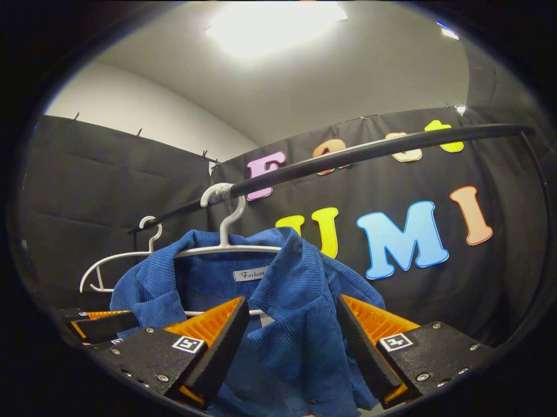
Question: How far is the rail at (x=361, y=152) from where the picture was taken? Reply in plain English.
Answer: The rail at (x=361, y=152) sits 14.8 cm from the camera.

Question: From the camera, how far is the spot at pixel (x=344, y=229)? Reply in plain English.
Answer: Relative to the camera, the spot at pixel (x=344, y=229) sits at a depth of 73.0 cm.

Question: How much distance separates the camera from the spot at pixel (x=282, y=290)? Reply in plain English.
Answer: The spot at pixel (x=282, y=290) has a depth from the camera of 19.0 cm.

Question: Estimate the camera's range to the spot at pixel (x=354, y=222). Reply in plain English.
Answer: The distance between the lens and the spot at pixel (x=354, y=222) is 72.0 cm.

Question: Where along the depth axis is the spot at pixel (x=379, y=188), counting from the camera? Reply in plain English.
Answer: The distance between the lens and the spot at pixel (x=379, y=188) is 72.1 cm.

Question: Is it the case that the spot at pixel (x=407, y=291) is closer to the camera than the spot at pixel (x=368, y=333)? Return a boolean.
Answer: False

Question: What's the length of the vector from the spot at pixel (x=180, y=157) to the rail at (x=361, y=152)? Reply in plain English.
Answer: Straight-line distance, the spot at pixel (x=180, y=157) to the rail at (x=361, y=152): 131.3 cm.

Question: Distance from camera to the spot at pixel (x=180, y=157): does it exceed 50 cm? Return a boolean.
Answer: True

